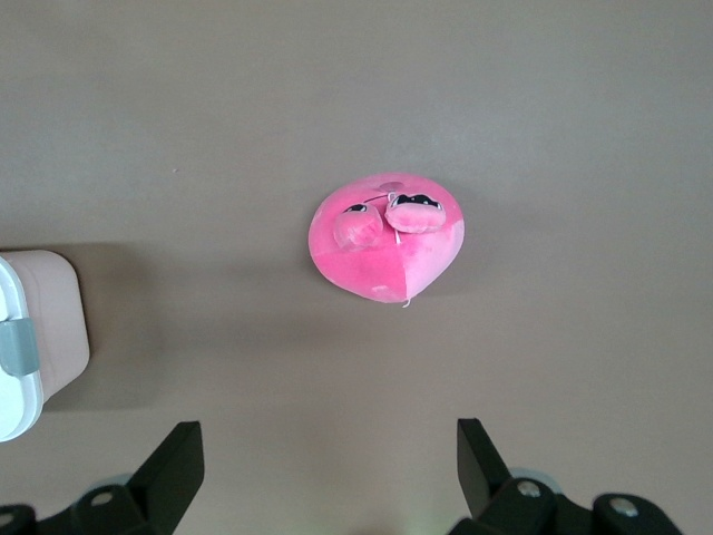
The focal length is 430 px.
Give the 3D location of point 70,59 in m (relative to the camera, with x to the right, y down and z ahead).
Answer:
(-0.385, -0.280, 0.570)

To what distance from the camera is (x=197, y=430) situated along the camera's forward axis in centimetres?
14.7

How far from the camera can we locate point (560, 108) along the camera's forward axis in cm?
55.1

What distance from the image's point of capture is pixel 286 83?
562 mm

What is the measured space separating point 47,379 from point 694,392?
2.847ft

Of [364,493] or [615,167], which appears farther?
[364,493]

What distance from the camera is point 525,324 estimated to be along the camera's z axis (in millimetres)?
605

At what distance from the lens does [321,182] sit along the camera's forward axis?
583 millimetres

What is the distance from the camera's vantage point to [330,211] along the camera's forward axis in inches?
19.12

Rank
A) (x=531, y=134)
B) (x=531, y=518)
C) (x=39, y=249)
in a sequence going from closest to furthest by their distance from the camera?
(x=531, y=518)
(x=531, y=134)
(x=39, y=249)

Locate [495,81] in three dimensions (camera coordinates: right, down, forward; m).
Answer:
(0.174, -0.240, 0.549)

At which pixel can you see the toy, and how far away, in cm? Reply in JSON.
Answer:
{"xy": [387, 236], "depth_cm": 43.9}

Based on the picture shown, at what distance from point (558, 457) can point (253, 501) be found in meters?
0.474

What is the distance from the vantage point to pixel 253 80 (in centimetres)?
56.3

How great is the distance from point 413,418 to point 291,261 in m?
0.293

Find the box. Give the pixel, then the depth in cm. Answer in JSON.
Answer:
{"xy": [39, 336], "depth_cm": 51.5}

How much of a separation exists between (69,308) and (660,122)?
822 mm

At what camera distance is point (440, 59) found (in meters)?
0.548

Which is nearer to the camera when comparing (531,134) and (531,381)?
(531,134)
